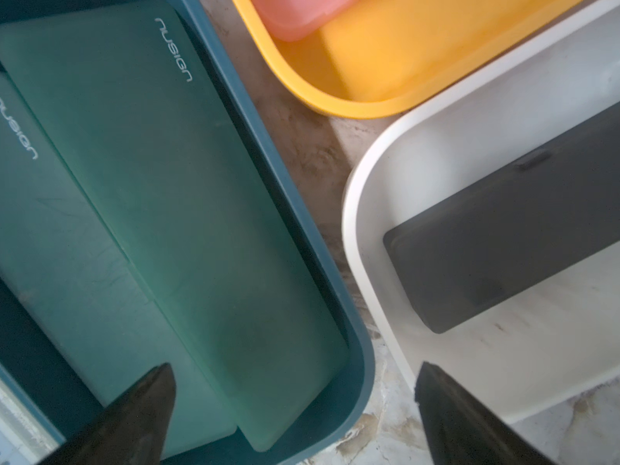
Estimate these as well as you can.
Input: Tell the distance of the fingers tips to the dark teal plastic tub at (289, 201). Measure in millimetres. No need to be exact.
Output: 66 mm
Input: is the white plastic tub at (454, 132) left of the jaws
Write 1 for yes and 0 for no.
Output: 0
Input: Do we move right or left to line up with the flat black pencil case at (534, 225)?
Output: right
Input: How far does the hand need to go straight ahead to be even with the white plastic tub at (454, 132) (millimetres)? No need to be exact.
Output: 120 mm
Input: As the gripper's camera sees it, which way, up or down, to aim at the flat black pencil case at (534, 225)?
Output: up
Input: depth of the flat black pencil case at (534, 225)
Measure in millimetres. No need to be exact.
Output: 160 mm
